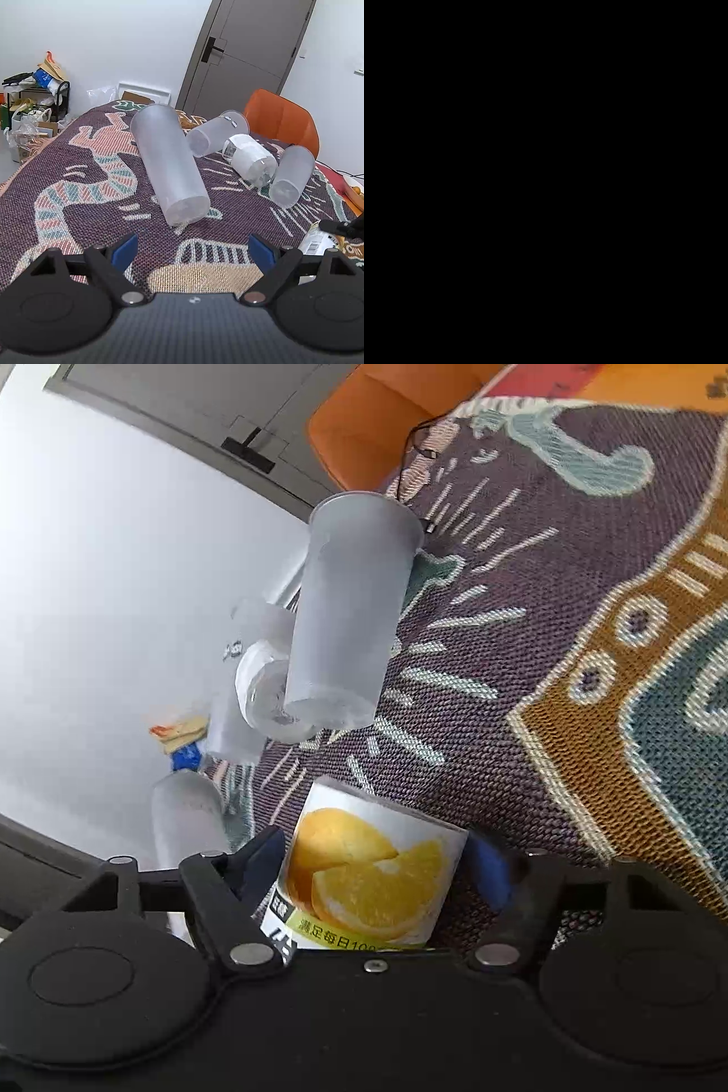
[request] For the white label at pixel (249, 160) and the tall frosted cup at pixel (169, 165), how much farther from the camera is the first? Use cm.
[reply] 9.5 cm
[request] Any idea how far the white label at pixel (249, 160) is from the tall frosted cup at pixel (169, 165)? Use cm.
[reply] 15.9 cm
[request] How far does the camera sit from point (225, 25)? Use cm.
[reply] 130.0 cm
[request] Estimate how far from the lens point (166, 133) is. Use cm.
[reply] 27.7 cm
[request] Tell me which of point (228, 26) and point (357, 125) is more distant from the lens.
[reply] point (228, 26)
